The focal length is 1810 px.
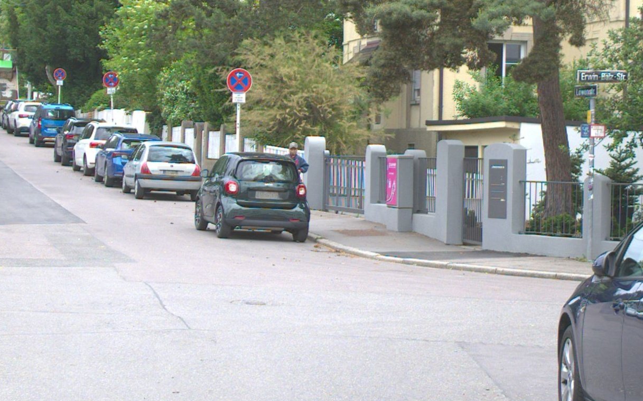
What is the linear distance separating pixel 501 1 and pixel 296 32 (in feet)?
65.6

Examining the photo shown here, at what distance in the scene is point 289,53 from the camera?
156 ft

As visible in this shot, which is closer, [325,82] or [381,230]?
[381,230]

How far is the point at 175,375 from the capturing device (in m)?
12.8

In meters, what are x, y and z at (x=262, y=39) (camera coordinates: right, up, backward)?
(-1.64, 4.44, -50.16)

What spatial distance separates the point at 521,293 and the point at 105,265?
5.62 metres

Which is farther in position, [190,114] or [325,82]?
[190,114]

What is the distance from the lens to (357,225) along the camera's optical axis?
35.8 m

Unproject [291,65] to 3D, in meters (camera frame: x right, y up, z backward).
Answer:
(-0.79, 3.63, -48.82)

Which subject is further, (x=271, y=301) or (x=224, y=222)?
(x=224, y=222)

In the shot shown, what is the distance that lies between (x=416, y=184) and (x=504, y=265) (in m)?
6.51

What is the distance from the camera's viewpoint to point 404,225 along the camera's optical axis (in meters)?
34.4

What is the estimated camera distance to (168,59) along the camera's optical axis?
56.9m

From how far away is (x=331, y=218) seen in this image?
38.4 m

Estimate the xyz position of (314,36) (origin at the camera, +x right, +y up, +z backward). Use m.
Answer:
(-0.20, 4.35, -48.32)

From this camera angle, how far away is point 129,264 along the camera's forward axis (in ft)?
79.6

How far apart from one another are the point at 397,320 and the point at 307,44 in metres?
30.4

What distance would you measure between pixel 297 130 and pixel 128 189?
4740 millimetres

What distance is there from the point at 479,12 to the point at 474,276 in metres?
6.13

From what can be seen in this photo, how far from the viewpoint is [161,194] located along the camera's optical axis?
43766 millimetres

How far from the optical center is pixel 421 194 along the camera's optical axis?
33701 mm

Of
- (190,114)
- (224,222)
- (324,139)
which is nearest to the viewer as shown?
(224,222)

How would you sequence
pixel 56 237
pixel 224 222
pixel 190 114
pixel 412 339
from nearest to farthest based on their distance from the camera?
pixel 412 339 → pixel 56 237 → pixel 224 222 → pixel 190 114
